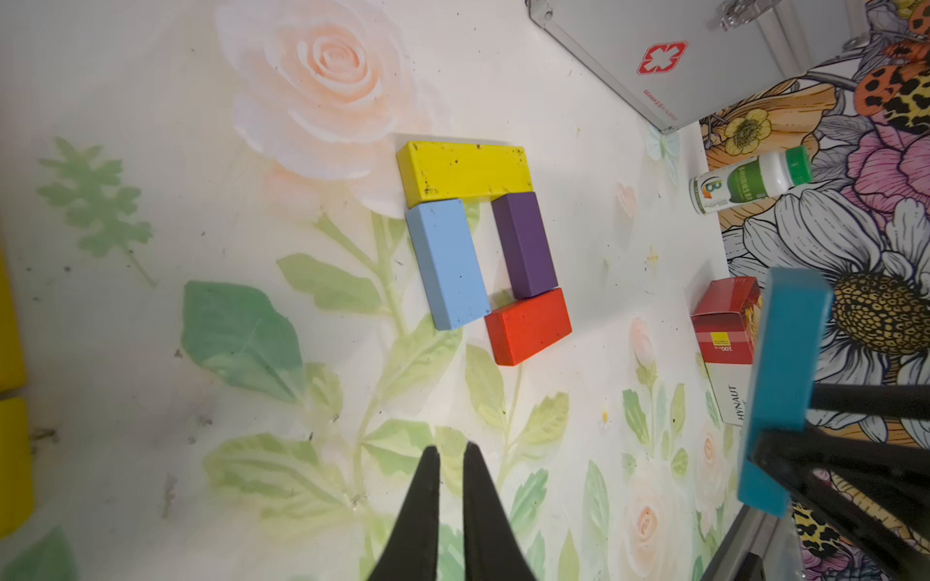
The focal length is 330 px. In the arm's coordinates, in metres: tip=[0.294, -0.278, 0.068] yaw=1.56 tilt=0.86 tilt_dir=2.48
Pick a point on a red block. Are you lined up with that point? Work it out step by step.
Red block: at (531, 323)
Spot straight below the gripper: (374, 424)
Offset right in the image ≈ 0.092 m
Offset up in the image ≈ 0.044 m
Image right, in the arm's axes = (cos(yaw), sin(yaw)) = (cos(1.56), sin(1.56)) = (0.011, 1.000)
Image up, in the arm's axes = (-sin(yaw), cos(yaw)) = (-1.000, 0.011)
Move = offset right × image right + offset up × image up = 0.092 × (0.011, 1.000) + 0.044 × (-1.000, 0.011) = (-0.043, 0.092) m
Target = tip + move = (0.294, -0.278) + (-0.043, 0.092) = (0.251, -0.186) m
Distance to move = √((-0.043)² + 0.092²) = 0.102 m
Lined up (within 0.02 m)? 0.102 ≥ 0.02, so no
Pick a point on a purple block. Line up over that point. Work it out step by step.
Purple block: at (518, 216)
Spot straight below the gripper: (374, 424)
Offset right in the image ≈ 0.084 m
Offset up in the image ≈ 0.106 m
Image right, in the arm's axes = (cos(yaw), sin(yaw)) = (cos(1.56), sin(1.56)) = (0.011, 1.000)
Image up, in the arm's axes = (-sin(yaw), cos(yaw)) = (-1.000, 0.011)
Move = offset right × image right + offset up × image up = 0.084 × (0.011, 1.000) + 0.106 × (-1.000, 0.011) = (-0.105, 0.085) m
Target = tip + move = (0.294, -0.278) + (-0.105, 0.085) = (0.189, -0.193) m
Distance to move = √((-0.105)² + 0.085²) = 0.135 m
Lined up already (within 0.02 m)? 0.135 ≥ 0.02, so no
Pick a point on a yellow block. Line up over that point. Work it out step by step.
Yellow block: at (472, 172)
Spot straight below the gripper: (374, 424)
Offset right in the image ≈ 0.048 m
Offset up in the image ≈ 0.123 m
Image right, in the arm's axes = (cos(yaw), sin(yaw)) = (cos(1.56), sin(1.56)) = (0.011, 1.000)
Image up, in the arm's axes = (-sin(yaw), cos(yaw)) = (-1.000, 0.011)
Move = offset right × image right + offset up × image up = 0.048 × (0.011, 1.000) + 0.123 × (-1.000, 0.011) = (-0.122, 0.049) m
Target = tip + move = (0.294, -0.278) + (-0.122, 0.049) = (0.172, -0.229) m
Distance to move = √((-0.122)² + 0.049²) = 0.131 m
Lined up already (within 0.02 m)? 0.131 ≥ 0.02, so no
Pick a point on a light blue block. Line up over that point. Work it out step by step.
Light blue block: at (437, 222)
Spot straight below the gripper: (374, 424)
Offset right in the image ≈ 0.024 m
Offset up in the image ≈ 0.089 m
Image right, in the arm's axes = (cos(yaw), sin(yaw)) = (cos(1.56), sin(1.56)) = (0.011, 1.000)
Image up, in the arm's axes = (-sin(yaw), cos(yaw)) = (-1.000, 0.011)
Move = offset right × image right + offset up × image up = 0.024 × (0.011, 1.000) + 0.089 × (-1.000, 0.011) = (-0.089, 0.025) m
Target = tip + move = (0.294, -0.278) + (-0.089, 0.025) = (0.205, -0.253) m
Distance to move = √((-0.089)² + 0.025²) = 0.092 m
Lined up already (within 0.02 m)? 0.092 ≥ 0.02, so no
